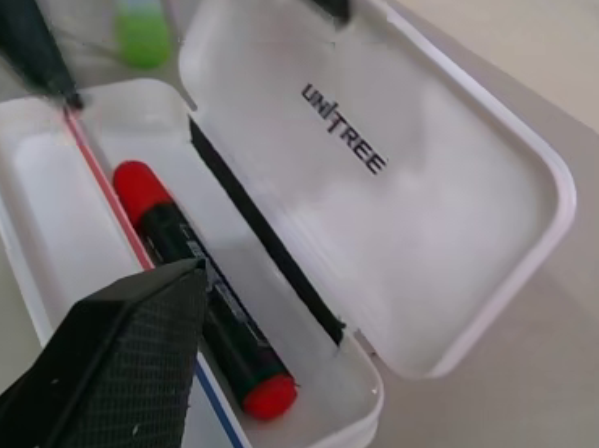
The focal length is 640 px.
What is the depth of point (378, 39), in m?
0.219
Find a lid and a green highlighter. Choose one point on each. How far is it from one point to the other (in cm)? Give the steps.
Lid: pixel (416, 202), depth: about 20.3 cm
Green highlighter: pixel (140, 25), depth: about 34.0 cm
Offset across the image: about 17.2 cm
Depth offset = 34.0 - 20.3 = 13.7 cm
Straight-line distance = sqrt(offset across the image^2 + depth offset^2) = sqrt(17.2^2 + 13.7^2) = 22.0 cm
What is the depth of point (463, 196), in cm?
19.1
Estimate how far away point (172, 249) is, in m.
0.225
